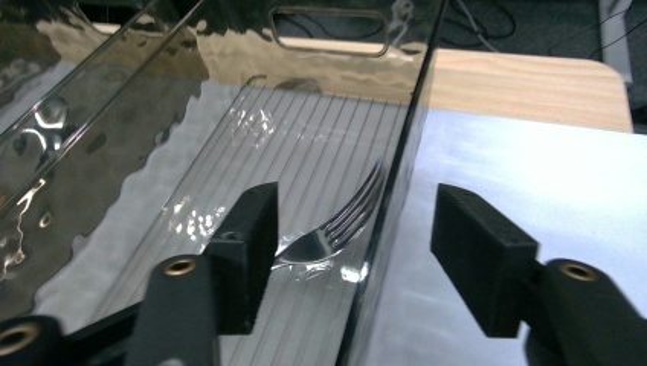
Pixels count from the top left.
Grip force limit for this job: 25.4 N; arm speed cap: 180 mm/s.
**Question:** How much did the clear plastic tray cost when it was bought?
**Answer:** I can't tell the tray's price from a photo.

**Question:** The spot at pixel (423,308) and the spot at pixel (80,110): how much farther off is the second one?
**Answer:** 2.8 centimetres.

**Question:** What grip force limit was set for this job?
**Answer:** 25.4 N

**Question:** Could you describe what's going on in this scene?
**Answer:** Two black gripper jaws hover over a clear plastic tray with a ridged bottom, and a metal fork lies inside it. The tray sits on a table with a pale, silvery surface and a light wood edge. Some dark cables are visible on the floor in the background.

**Question:** For this photo, is the spot at pixel (388,31) or the spot at pixel (365,22) closer to the camera?
**Answer:** Looks like the spot at pixel (388,31).

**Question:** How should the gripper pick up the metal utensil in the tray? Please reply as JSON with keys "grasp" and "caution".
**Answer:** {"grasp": "Close the jaws across the narrow handle and lift straight up", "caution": "Avoid bumping the clear tray wall beside it"}

**Question:** Is the fork at (344,224) or is the spot at pixel (22,49) the farther one from the camera?
**Answer:** The more distant is the spot at pixel (22,49).

**Question:** please estimate depth for the spot at pixel (185,89)
**Answer:** Roughly 21.9 centimetres.

